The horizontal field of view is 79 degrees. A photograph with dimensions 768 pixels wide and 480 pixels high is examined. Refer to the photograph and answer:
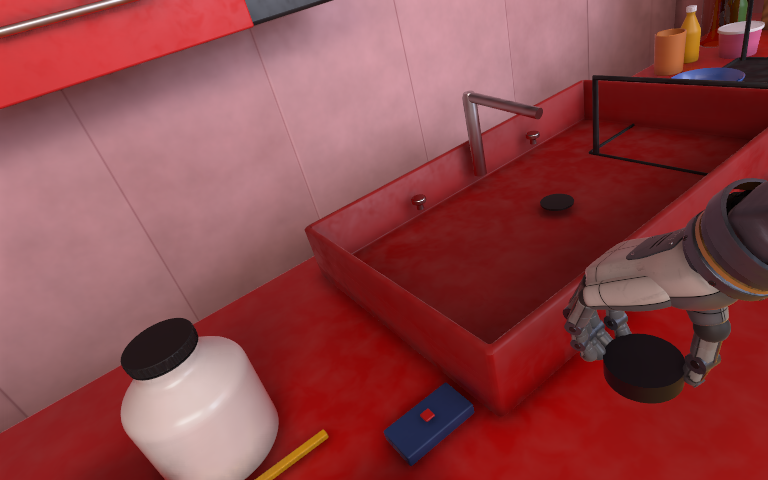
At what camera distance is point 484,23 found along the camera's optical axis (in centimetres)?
177.4

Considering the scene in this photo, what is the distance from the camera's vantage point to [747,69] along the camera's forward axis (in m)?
1.434

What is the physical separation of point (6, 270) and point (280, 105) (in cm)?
83.6

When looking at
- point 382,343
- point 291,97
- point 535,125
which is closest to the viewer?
point 382,343

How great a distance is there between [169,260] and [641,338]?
1.307 metres

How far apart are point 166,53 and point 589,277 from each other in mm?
923

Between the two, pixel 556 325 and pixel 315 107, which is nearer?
pixel 556 325

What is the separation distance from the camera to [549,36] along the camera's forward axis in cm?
198.8

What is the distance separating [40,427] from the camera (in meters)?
0.872

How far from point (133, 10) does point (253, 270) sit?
856 mm

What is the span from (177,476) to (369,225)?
626 millimetres

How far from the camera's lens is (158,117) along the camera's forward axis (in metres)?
1.259

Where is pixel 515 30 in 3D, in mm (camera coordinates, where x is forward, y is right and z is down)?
(1871, 524, -834)

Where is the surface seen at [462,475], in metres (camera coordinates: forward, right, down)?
(0.599, 0.100, 0.300)

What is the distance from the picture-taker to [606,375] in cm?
39.6

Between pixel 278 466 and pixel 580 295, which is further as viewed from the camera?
pixel 278 466

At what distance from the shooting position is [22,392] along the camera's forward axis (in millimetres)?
1281

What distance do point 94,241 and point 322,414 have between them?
2.968 feet

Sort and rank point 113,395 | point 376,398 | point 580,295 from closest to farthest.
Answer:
1. point 580,295
2. point 376,398
3. point 113,395

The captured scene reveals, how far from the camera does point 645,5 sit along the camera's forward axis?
90.18 inches

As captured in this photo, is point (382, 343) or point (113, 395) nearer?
point (382, 343)

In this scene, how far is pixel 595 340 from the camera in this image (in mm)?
404

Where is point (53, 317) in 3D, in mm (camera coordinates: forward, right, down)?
(1267, -891, 209)
